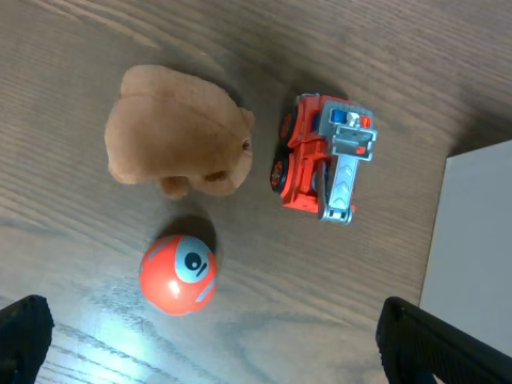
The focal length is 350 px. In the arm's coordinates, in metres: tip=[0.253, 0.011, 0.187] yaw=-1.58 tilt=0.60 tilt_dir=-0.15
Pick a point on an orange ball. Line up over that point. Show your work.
Orange ball: at (177, 273)
Spot straight below the gripper: (187, 269)
Offset right in the picture ~ -0.007 m
Offset up in the picture ~ -0.003 m
Picture right, in the arm's axes = (cos(yaw), sin(yaw)) = (cos(-1.58), sin(-1.58)) = (-0.009, -1.000)
Picture up, in the arm's axes = (-sin(yaw), cos(yaw)) = (1.000, -0.009)
Move = offset right * picture right + offset up * picture up = -0.007 * (-0.009, -1.000) + (-0.003) * (1.000, -0.009) = (-0.003, 0.007) m
Target = tip + move = (0.253, 0.011) + (-0.003, 0.007) = (0.250, 0.018) m
Length of the move = sqrt((-0.003)**2 + 0.007**2) = 0.008 m
Already lined up (within 0.02 m)? 0.008 < 0.02, so yes
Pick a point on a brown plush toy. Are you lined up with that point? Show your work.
Brown plush toy: at (179, 127)
Spot straight below the gripper: (187, 269)
Offset right in the picture ~ -0.008 m
Offset up in the picture ~ 0.089 m
Picture right, in the arm's axes = (cos(yaw), sin(yaw)) = (cos(-1.58), sin(-1.58)) = (-0.009, -1.000)
Picture up, in the arm's axes = (-sin(yaw), cos(yaw)) = (1.000, -0.009)
Move = offset right * picture right + offset up * picture up = -0.008 * (-0.009, -1.000) + 0.089 * (1.000, -0.009) = (0.089, 0.007) m
Target = tip + move = (0.253, 0.011) + (0.089, 0.007) = (0.342, 0.018) m
Length of the move = sqrt(0.089**2 + 0.007**2) = 0.089 m
Lined up (within 0.02 m)? 0.089 >= 0.02, so no
